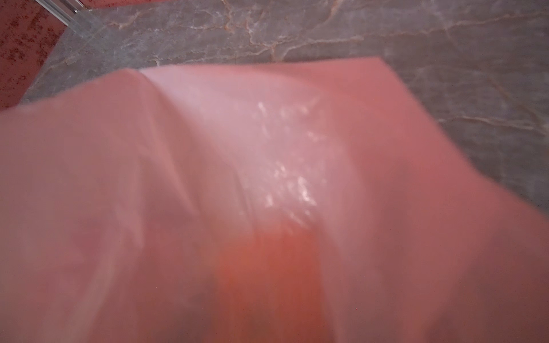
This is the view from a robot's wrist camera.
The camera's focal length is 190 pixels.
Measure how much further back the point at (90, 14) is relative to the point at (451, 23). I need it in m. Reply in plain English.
In this image, the point at (90, 14) is behind the point at (451, 23) by roughly 0.170 m.
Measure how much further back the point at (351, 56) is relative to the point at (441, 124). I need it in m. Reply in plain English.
In this image, the point at (351, 56) is behind the point at (441, 124) by roughly 0.031 m.
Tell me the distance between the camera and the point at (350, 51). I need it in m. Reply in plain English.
The range from the camera to the point at (350, 51) is 0.146 m.
